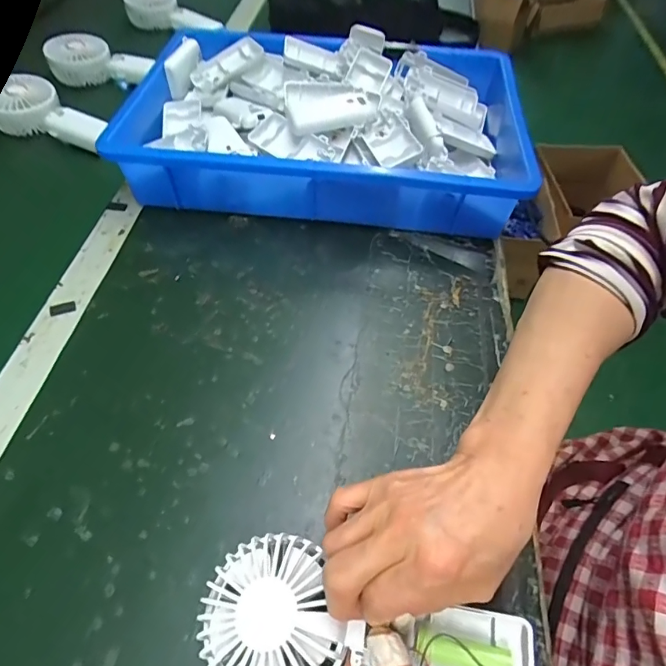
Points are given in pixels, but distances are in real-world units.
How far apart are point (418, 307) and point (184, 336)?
0.22 m

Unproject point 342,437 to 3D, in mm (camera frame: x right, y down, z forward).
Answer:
(8, 84, 362)

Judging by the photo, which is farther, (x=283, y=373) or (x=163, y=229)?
(x=163, y=229)

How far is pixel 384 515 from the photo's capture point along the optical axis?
9.43 inches

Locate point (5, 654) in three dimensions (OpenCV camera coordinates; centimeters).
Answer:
(-19.9, 19.5, 27.3)

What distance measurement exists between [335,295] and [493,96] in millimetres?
375

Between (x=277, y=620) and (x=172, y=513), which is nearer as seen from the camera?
(x=277, y=620)

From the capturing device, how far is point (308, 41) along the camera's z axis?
595mm

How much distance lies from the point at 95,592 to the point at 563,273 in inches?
14.66

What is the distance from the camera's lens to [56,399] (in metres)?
0.37

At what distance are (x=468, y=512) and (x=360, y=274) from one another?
0.28 meters

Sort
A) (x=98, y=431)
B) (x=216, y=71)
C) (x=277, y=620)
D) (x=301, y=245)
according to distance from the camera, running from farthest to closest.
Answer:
(x=216, y=71)
(x=301, y=245)
(x=98, y=431)
(x=277, y=620)

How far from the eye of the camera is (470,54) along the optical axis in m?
0.63

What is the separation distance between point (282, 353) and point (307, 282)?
88mm

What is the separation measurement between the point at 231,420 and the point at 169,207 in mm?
267

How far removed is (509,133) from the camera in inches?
21.33

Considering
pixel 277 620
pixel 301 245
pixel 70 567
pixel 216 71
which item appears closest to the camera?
pixel 277 620

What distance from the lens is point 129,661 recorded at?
274 millimetres

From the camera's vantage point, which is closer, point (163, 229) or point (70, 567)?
point (70, 567)

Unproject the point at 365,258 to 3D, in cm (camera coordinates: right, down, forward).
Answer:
(3.5, -7.9, 47.8)

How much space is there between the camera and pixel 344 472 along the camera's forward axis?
0.35 metres

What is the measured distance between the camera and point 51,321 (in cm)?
41.4

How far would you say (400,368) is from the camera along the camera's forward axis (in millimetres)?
399
